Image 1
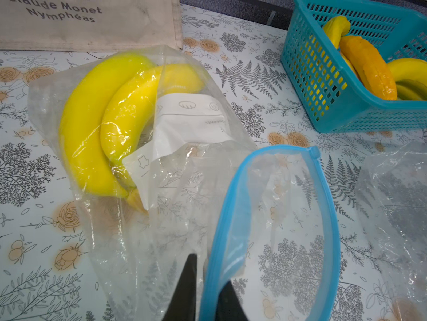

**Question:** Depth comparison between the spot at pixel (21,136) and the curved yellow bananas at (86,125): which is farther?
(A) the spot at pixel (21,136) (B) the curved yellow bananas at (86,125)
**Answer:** (A)

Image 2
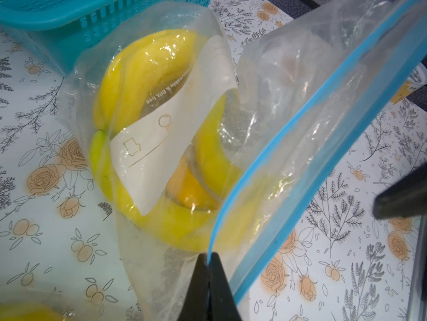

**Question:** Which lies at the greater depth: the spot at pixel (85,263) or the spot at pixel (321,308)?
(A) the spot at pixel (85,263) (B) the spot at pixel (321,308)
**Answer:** (B)

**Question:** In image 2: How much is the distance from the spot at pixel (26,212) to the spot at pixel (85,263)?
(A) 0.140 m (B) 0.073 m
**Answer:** (B)

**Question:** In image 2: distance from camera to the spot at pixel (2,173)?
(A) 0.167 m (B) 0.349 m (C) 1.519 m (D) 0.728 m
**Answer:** (A)

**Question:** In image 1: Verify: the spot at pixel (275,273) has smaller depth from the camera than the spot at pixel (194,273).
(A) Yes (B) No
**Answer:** (B)

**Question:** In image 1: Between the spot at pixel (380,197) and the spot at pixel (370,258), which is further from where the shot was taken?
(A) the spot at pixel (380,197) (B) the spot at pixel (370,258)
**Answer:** (A)

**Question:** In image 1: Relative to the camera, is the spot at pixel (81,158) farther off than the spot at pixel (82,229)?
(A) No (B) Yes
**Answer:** (A)

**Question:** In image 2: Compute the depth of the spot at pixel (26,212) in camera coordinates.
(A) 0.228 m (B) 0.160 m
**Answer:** (B)

